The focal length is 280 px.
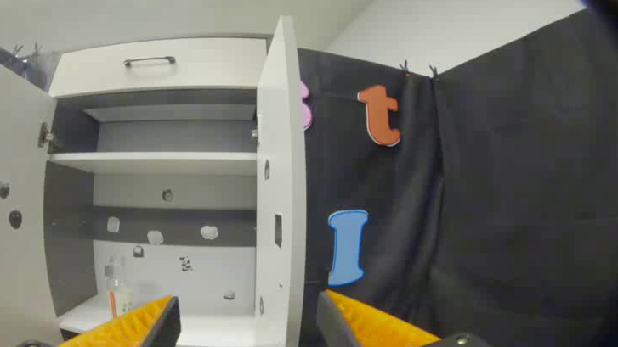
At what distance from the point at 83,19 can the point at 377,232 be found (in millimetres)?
2626

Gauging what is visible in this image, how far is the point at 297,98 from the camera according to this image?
272 millimetres

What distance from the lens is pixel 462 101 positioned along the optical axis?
3.393ft

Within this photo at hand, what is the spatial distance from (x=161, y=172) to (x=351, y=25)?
7.240ft

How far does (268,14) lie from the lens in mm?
1915

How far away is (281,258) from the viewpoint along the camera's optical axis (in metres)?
0.278

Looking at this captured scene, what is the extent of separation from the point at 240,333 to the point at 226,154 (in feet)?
1.569

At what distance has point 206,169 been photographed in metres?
0.586

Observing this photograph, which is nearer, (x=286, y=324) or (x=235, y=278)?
(x=286, y=324)

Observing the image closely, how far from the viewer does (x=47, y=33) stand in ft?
3.973

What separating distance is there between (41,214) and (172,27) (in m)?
2.214

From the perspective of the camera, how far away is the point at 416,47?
1376 mm

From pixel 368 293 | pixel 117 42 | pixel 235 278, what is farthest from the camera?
pixel 368 293

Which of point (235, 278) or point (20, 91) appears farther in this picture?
point (235, 278)

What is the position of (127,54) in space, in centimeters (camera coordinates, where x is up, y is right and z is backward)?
(30.8, -37.5, -44.4)

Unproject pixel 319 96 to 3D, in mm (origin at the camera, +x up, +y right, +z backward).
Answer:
(318, 47, -962)

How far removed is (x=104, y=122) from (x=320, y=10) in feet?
6.691

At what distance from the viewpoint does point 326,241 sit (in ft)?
2.919

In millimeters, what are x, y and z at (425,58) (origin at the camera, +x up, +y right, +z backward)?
(712, 689, -1310)

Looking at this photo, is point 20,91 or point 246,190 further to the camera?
point 246,190

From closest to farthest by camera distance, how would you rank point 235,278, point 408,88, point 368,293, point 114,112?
1. point 114,112
2. point 235,278
3. point 368,293
4. point 408,88

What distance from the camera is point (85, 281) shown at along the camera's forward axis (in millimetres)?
495

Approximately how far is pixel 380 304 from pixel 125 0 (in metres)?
2.643
